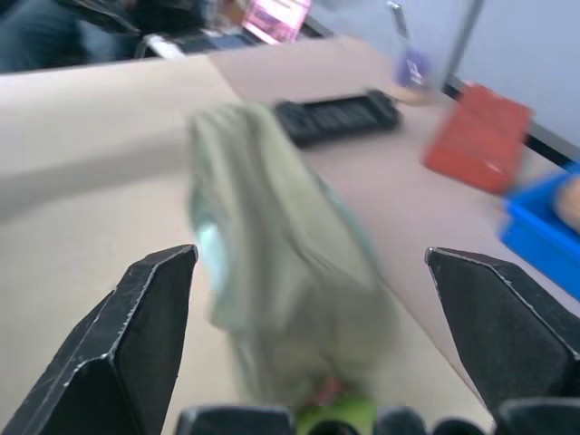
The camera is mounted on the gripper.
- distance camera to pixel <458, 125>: 53.1 centimetres.
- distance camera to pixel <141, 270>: 7.7 centimetres.
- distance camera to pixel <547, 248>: 37.1 centimetres.
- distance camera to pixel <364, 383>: 30.0 centimetres.
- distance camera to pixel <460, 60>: 83.0 centimetres.
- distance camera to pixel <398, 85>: 67.0 centimetres.
